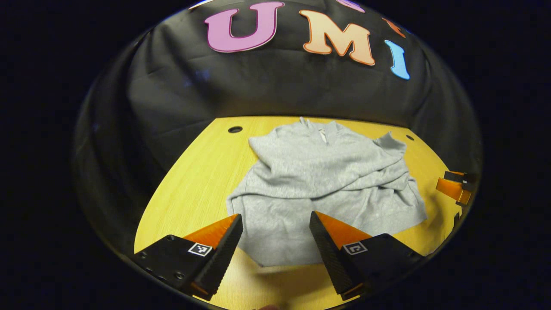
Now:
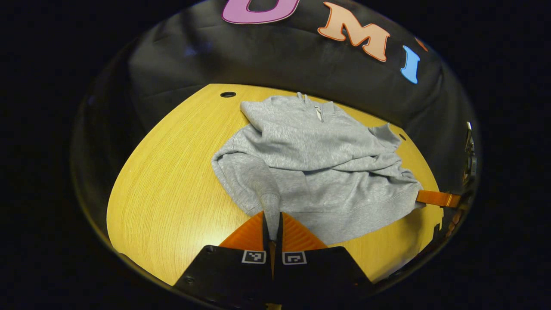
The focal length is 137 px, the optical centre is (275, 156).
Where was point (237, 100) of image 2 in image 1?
[245, 134]
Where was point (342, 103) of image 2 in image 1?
[344, 118]
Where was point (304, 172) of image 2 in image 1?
[313, 199]
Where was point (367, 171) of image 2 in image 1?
[376, 186]
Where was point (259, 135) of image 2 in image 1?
[269, 171]
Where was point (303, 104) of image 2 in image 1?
[307, 130]
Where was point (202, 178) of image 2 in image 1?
[225, 214]
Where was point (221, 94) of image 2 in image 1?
[228, 130]
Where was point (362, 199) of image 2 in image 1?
[370, 214]
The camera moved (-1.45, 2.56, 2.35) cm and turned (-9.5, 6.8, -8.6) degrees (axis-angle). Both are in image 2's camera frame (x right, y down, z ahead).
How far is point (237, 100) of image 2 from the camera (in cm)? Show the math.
In image 1: (245, 134)
Lens distortion: too large to triangulate
Depth by eye ≈ 38.2 cm
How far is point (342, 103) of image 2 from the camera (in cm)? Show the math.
In image 1: (344, 118)
Lens distortion: too large to triangulate
Depth by eye ≈ 51.2 cm
